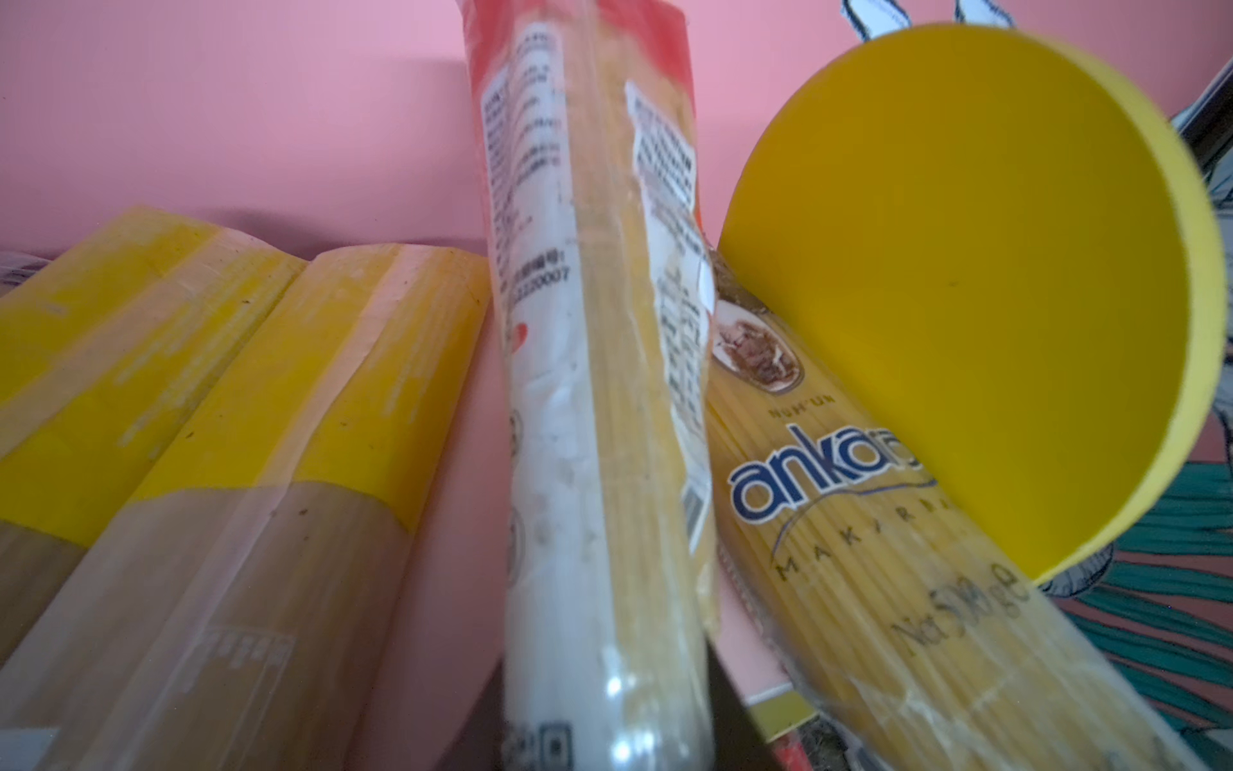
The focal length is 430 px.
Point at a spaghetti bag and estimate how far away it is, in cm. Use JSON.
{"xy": [918, 638], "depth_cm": 10.3}
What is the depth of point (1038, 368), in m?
0.118
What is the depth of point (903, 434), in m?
0.158
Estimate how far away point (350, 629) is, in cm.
10.1
